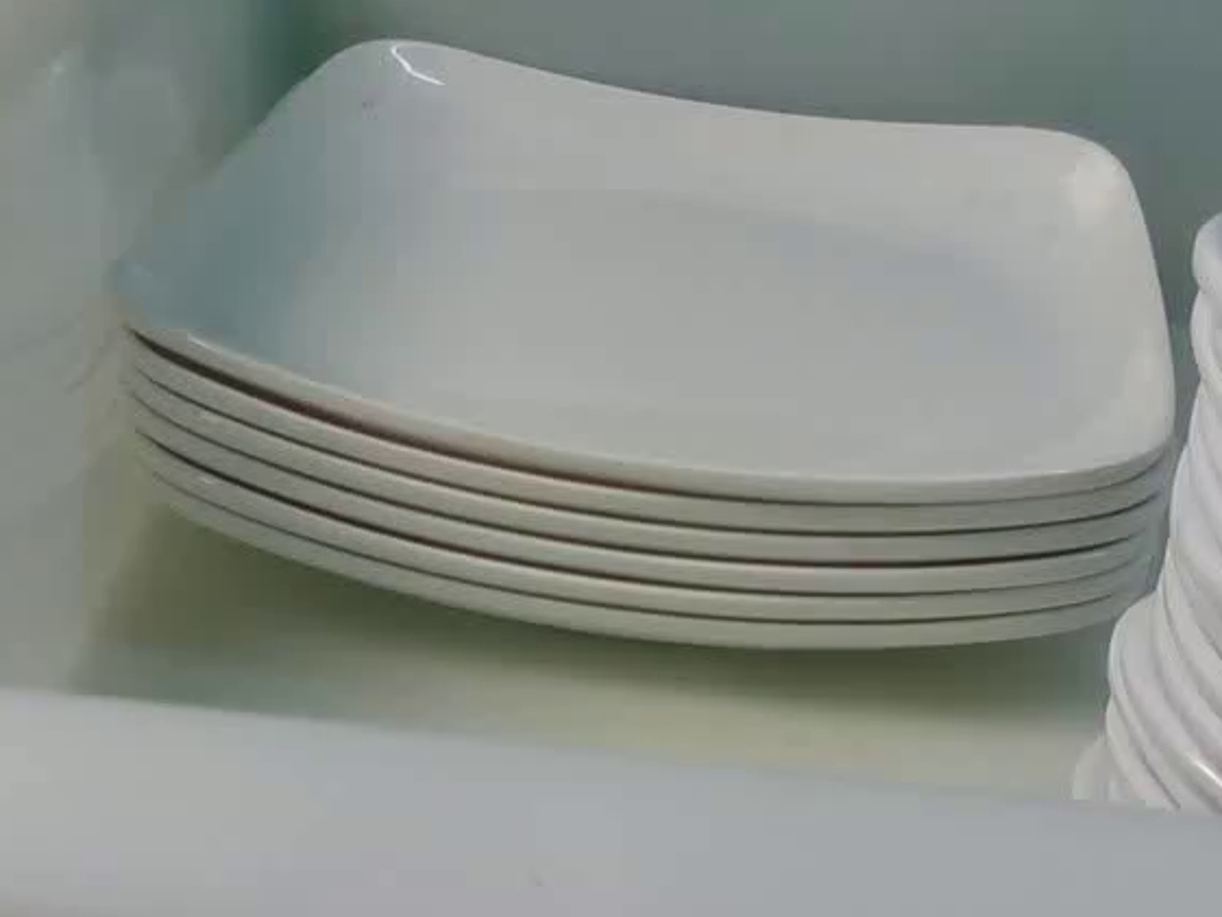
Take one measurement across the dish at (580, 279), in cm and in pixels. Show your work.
Physical size ~ 22.6 cm
Opposite edges: (176, 213), (1168, 353)
Size in pixels = sqrt((1168 - 176)**2 + (353 - 213)**2) = 1002 px
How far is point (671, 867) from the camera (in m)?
0.143
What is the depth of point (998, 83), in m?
0.591
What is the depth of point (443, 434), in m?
0.388
